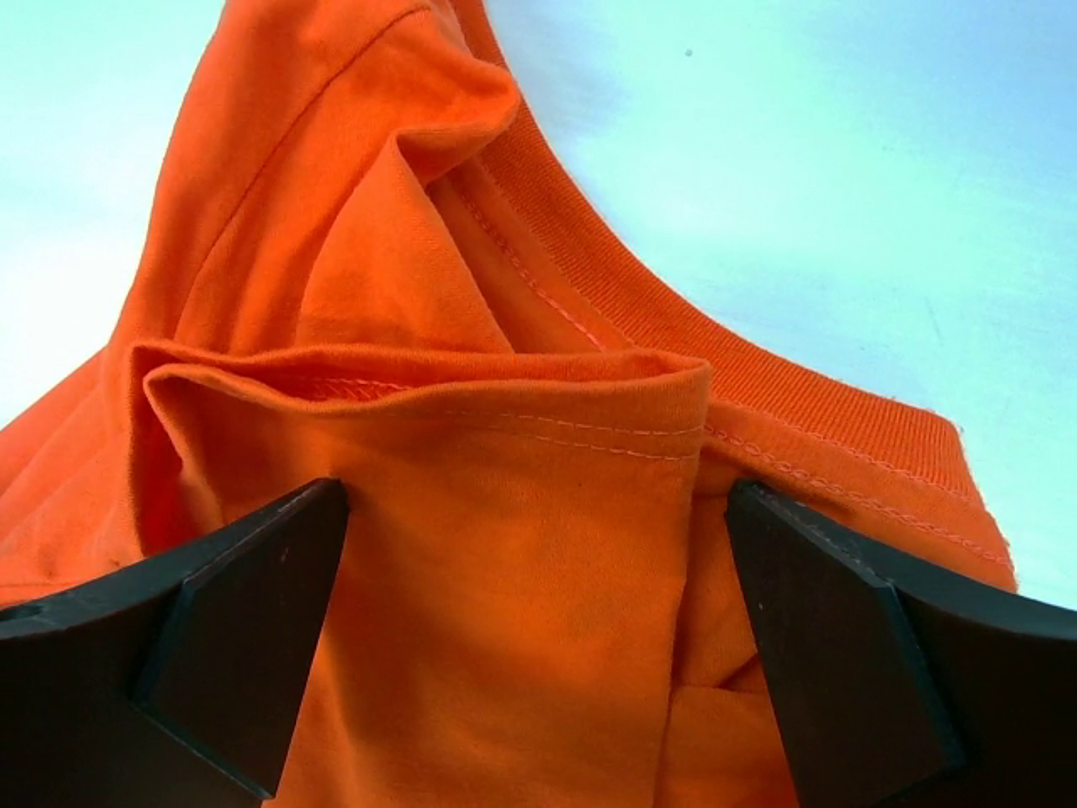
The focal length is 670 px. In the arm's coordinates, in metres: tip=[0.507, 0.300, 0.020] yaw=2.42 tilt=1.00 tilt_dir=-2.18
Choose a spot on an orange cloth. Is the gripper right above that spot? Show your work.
Orange cloth: at (382, 302)
Where the gripper would land: (532, 494)
Gap right in the image ≈ -0.029 m
Gap up in the image ≈ 0.040 m
Image right, in the arm's axes = (cos(yaw), sin(yaw)) = (cos(2.42), sin(2.42)) = (-0.751, 0.661)
Image up, in the arm's axes = (-sin(yaw), cos(yaw)) = (-0.661, -0.751)
Move = gap right × image right + gap up × image up = -0.029 × (-0.751, 0.661) + 0.040 × (-0.661, -0.751) = (-0.005, -0.049) m
New position = tip + move = (0.507, 0.300) + (-0.005, -0.049) = (0.502, 0.251) m
Distance to move = √((-0.005)² + (-0.049)²) = 0.049 m
Lined up (within 0.02 m)? 0.049 ≥ 0.02, so no
